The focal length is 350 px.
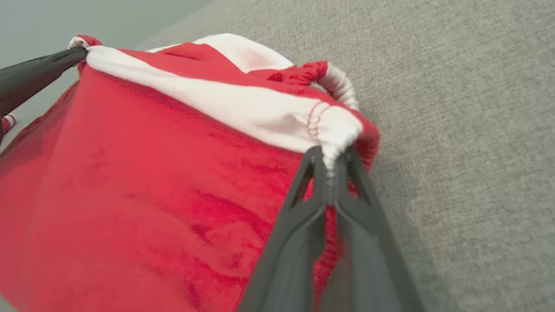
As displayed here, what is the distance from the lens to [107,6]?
26.94 inches

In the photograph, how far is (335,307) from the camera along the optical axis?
0.11 meters

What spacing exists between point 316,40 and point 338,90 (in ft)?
0.22

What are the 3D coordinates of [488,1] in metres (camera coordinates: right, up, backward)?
(0.092, 0.068, -0.138)

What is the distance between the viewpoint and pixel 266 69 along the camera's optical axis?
6.76 inches

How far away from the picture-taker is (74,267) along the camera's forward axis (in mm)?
161

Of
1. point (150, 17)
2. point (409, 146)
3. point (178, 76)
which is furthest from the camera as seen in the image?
point (150, 17)

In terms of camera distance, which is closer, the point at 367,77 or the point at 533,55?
the point at 533,55

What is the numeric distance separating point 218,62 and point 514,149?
5.57 inches

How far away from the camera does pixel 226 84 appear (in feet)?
0.49

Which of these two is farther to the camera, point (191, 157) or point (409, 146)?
point (191, 157)

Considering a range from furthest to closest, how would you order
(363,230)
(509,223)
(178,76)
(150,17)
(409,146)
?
1. (150,17)
2. (178,76)
3. (409,146)
4. (509,223)
5. (363,230)

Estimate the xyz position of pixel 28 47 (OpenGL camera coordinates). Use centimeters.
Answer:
(-51.9, 22.9, -76.3)

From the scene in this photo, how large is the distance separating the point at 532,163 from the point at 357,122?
5.5 cm

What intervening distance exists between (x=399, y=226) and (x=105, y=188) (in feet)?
0.46

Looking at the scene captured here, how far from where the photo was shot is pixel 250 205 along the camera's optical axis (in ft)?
0.44

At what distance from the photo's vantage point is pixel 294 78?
13.2 centimetres

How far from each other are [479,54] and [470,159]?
0.05 metres

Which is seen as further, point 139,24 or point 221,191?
point 139,24

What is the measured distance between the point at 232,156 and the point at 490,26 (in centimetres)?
12.0

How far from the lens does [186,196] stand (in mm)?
155

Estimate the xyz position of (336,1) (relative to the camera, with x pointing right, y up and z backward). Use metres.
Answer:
(0.035, 0.094, -0.202)

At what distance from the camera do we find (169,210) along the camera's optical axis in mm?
155
